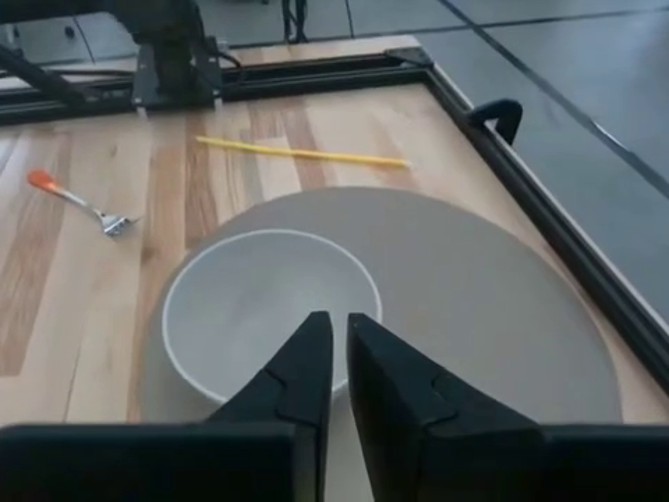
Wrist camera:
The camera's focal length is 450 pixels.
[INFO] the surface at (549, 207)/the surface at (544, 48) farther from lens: The surface at (544, 48)
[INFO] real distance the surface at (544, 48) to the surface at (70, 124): 2786 mm
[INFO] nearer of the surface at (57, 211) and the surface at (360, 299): The surface at (360, 299)
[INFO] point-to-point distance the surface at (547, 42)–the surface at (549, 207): 2745 mm
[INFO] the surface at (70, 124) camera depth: 586 mm
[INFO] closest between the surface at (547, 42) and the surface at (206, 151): The surface at (206, 151)
